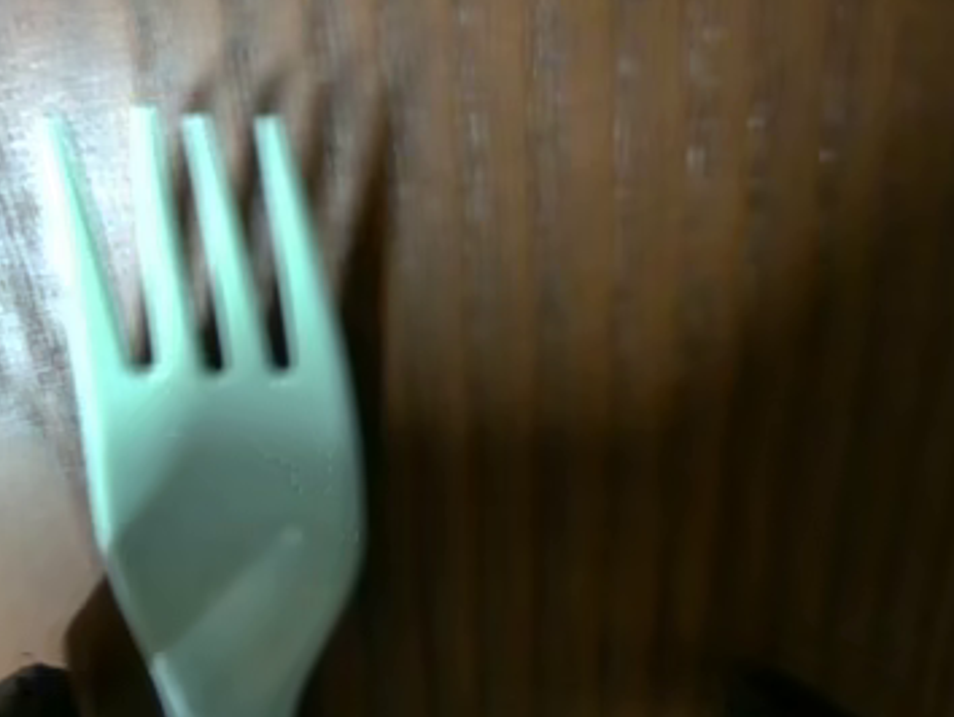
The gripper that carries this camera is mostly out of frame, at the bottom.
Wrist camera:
Operator: left/right + up/down from the gripper axis to the white fork
(in cm)
Robot: Left: 1.5 cm, up: 3.4 cm
